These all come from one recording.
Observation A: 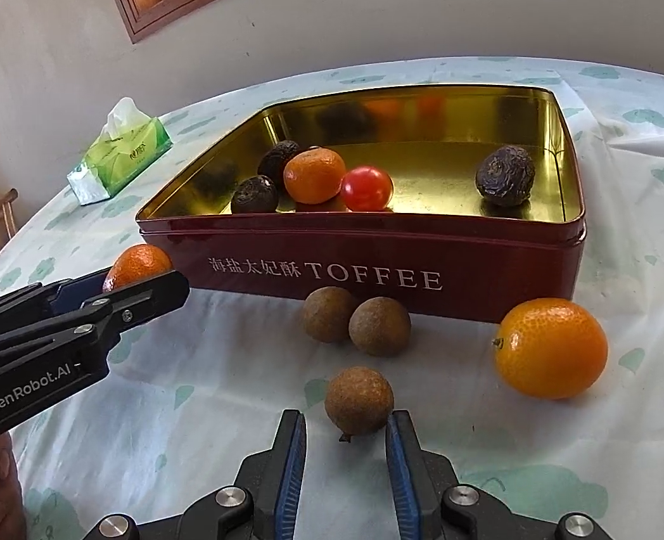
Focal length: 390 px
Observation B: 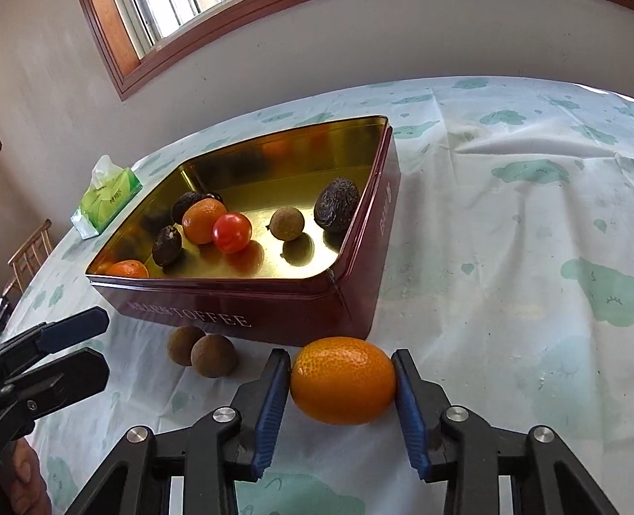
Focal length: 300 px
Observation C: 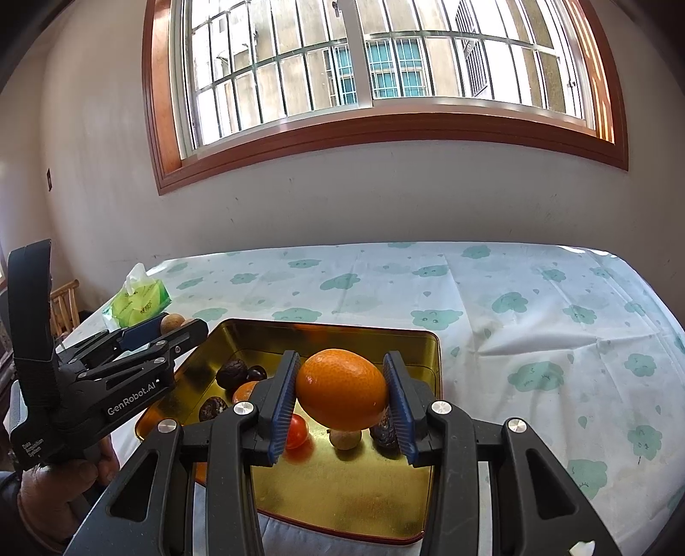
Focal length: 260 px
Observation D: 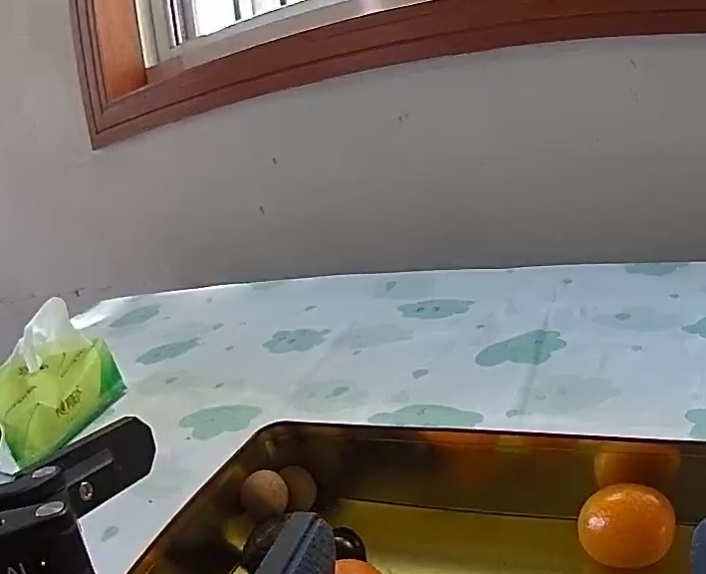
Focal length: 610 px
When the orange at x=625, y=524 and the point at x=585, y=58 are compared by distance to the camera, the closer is the orange at x=625, y=524.
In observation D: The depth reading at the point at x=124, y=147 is 93.4 cm.
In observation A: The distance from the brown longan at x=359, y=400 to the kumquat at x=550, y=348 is 6.3 cm.
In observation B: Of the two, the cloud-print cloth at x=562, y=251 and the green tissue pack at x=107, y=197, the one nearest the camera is the cloud-print cloth.
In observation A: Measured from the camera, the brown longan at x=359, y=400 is 11.4 cm away.
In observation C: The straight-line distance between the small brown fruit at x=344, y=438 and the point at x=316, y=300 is 24.5 cm.
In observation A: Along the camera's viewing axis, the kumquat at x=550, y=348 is 10.6 cm out.
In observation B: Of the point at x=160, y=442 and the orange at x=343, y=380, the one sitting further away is the orange at x=343, y=380.
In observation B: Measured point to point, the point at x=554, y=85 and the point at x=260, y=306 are 58.9 cm apart.
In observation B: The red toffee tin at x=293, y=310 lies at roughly 12.5 cm from the camera.
